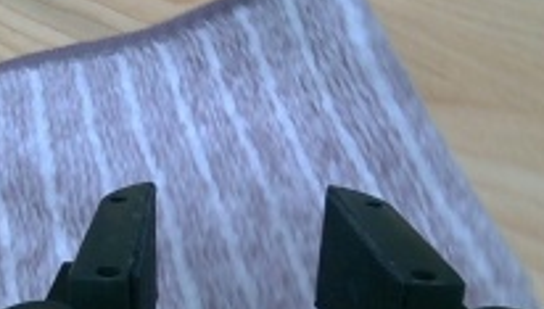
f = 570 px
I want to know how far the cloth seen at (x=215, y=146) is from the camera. about 6.9 inches
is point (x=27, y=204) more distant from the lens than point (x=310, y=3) no
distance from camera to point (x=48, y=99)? about 7.3 inches
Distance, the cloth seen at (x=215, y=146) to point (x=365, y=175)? about 1.8 inches
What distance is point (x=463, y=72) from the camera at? about 8.1 inches
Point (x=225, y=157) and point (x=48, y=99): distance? about 2.5 inches
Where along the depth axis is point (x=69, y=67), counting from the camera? about 7.7 inches
